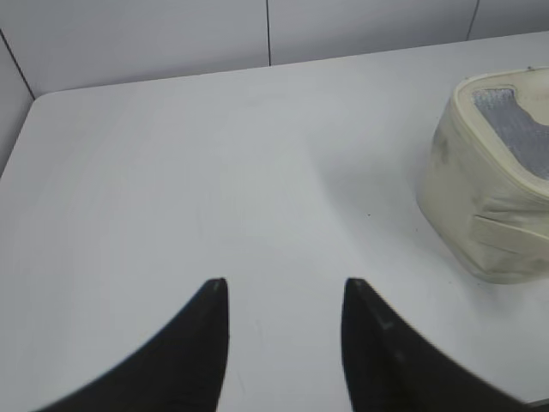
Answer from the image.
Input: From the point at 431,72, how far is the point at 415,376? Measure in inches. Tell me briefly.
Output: Just about 27.2 in.
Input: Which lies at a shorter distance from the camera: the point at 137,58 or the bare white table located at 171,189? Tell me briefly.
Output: Going with the bare white table located at 171,189.
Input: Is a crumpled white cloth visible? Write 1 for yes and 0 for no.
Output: 0
